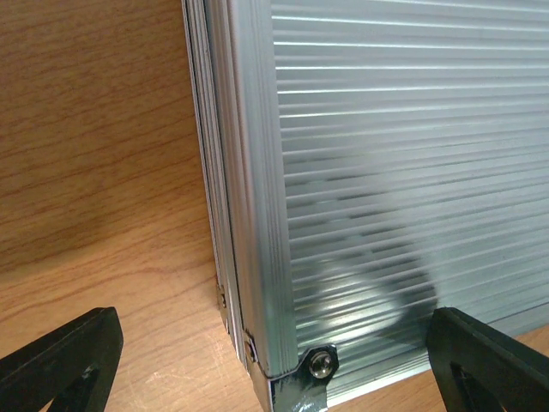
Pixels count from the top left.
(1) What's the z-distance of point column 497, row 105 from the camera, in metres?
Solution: about 0.090 metres
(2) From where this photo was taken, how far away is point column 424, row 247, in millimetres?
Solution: about 89 millimetres
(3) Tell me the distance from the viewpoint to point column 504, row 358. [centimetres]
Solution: about 6.6 centimetres
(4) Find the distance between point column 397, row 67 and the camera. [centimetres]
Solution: about 7.8 centimetres
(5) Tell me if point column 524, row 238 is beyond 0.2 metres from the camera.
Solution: no
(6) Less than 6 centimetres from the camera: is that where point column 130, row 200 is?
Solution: no
